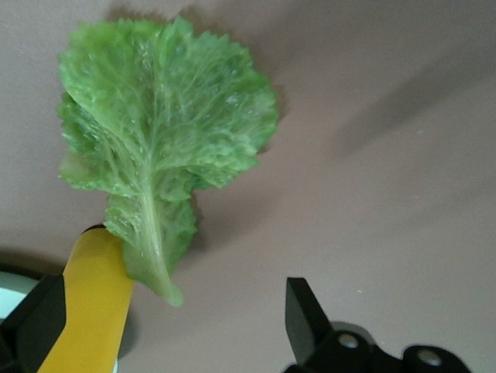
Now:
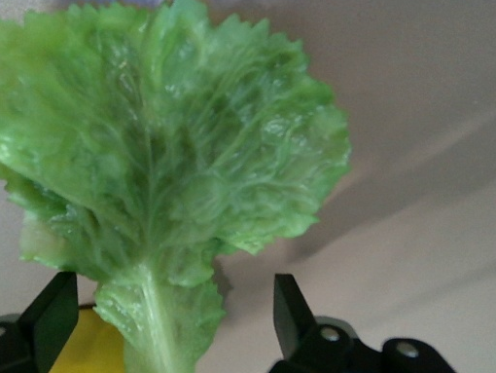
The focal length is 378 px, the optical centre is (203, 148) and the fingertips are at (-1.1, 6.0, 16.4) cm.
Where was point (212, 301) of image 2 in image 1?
[188, 219]
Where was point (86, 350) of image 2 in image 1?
[99, 249]
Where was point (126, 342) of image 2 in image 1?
[126, 245]
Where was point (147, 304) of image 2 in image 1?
[145, 209]
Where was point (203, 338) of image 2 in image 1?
[181, 245]
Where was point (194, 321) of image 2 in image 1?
[176, 230]
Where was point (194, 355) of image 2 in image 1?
[174, 256]
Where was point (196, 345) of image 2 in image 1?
[176, 249]
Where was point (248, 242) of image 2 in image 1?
[216, 179]
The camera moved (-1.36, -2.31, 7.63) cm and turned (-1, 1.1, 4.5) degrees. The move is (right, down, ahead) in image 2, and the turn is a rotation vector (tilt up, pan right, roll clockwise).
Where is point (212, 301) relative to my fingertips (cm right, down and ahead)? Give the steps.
Same point in image 1: (188, 219)
Lens distortion: small
Corrected for the turn = (188, 219) rotated by (1, -1.1, -4.5) degrees = (186, 213)
Parallax in y = 213 - 301 = -88 px
Pixels from centre = 213 - 148 = 65 px
Depth = (focal length * move down - pixels from centre * move ahead) / parallax = (378 * (-2.31) - 65 * 7.63) / (-88) = (-873.18 - 495.95) / (-88) = -1369.13 / (-88) = 15.6 cm
Right of the camera = (x - centre x) * depth / focal length = (212 - 203) * 15.6 / 378 = 0.4 cm
Down from the camera = (y - centre y) * depth / focal length = (301 - 148) * 15.6 / 378 = 6.3 cm
Offset = (right, down, depth) - fingertips = (0.4, 6.3, 15.6) - (-1.1, 6.0, 16.4) = (1.5, 0.3, -0.8) cm
Would closing now pinch that exact spot? yes
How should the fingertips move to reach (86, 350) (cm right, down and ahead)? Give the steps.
Same point in image 1: (99, 249)
Lens distortion: small
Corrected for the turn = (99, 249) rotated by (1, -1.1, -4.5) degrees = (100, 251)
Parallax in y = 251 - 350 = -99 px
Pixels from centre = 251 - 148 = 103 px
Depth = (focal length * move down - pixels from centre * move ahead) / parallax = (378 * (-2.31) - 103 * 7.63) / (-99) = (-873.18 - 785.89) / (-99) = -1659.07 / (-99) = 16.8 cm
Right of the camera: about -5.3 cm
Down from the camera: about 9.1 cm
Offset = (right, down, depth) - fingertips = (-5.3, 9.1, 16.8) - (-1.1, 6.0, 16.4) = (-4.2, 3.1, 0.4) cm
Would closing now pinch that exact spot? no
